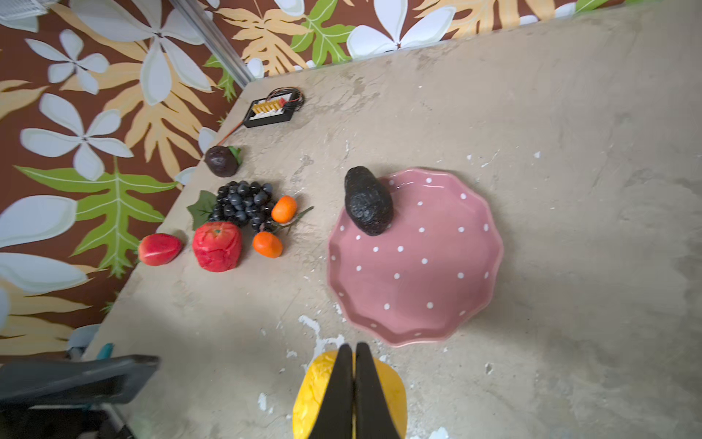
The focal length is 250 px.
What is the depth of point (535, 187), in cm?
27.1
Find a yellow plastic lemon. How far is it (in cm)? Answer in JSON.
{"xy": [310, 395], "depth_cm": 11.5}
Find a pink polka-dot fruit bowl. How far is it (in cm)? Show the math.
Pixel: (410, 278)
Edges: (345, 315), (484, 199)
Size in pixels = sqrt((484 - 345)**2 + (315 - 199)**2) = 181 px
True size ~ 19.2 cm
Distance = focal length * true size / size in pixels = 250 * 19.2 / 181 = 26.5 cm
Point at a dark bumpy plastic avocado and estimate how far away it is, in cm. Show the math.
Pixel: (369, 200)
Edges: (345, 180), (388, 224)
Size in pixels = sqrt((388 - 345)**2 + (224 - 180)**2) = 62 px
True size ~ 7.2 cm
Distance = focal length * true size / size in pixels = 250 * 7.2 / 62 = 29.0 cm
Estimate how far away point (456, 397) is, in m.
0.224
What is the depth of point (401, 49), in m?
0.503
